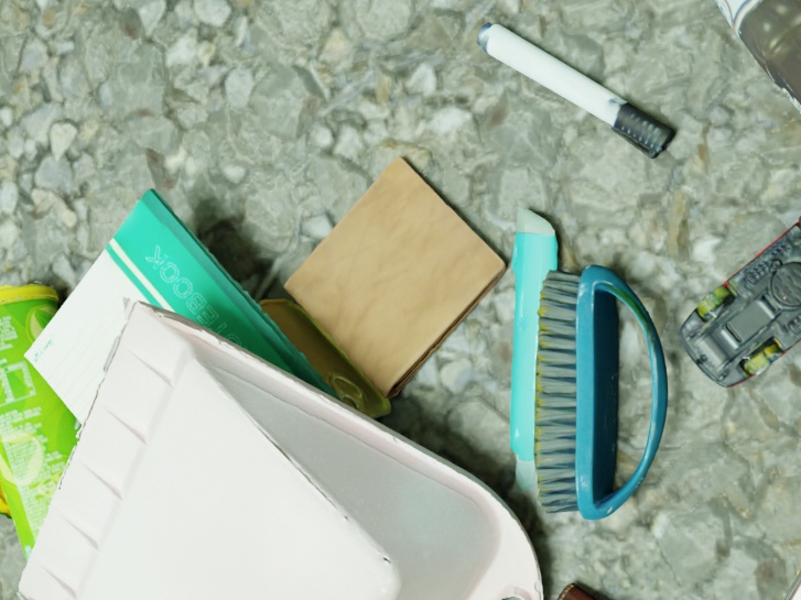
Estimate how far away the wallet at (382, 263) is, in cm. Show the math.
Edge pixels: (454, 209), (334, 346)
Real size across the view ≈ 11.2 cm
Size in pixels = √((454 - 334)² + (346 - 209)²) = 182 px
Focal length ≈ 1010 px
Depth = focal length × real size / size in pixels = 1010 × 11.2 / 182 = 62.2 cm
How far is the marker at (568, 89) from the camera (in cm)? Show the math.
Edge pixels: (482, 29), (667, 146)
Real size across the view ≈ 12.6 cm
Size in pixels = √((667 - 482)² + (146 - 29)²) = 219 px
Depth = focal length × real size / size in pixels = 1010 × 12.6 / 219 = 58.1 cm
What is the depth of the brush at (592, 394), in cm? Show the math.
Edge pixels: (599, 265), (592, 520)
Real size across the view ≈ 14.3 cm
Size in pixels = √((599 - 592)² + (520 - 265)²) = 255 px
Depth = focal length × real size / size in pixels = 1010 × 14.3 / 255 = 56.6 cm
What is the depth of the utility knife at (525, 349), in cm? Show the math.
Edge pixels: (534, 211), (534, 497)
Real size across the view ≈ 17.0 cm
Size in pixels = 497 - 211 = 286 px
Depth = focal length × real size / size in pixels = 1010 × 17.0 / 286 = 60.0 cm
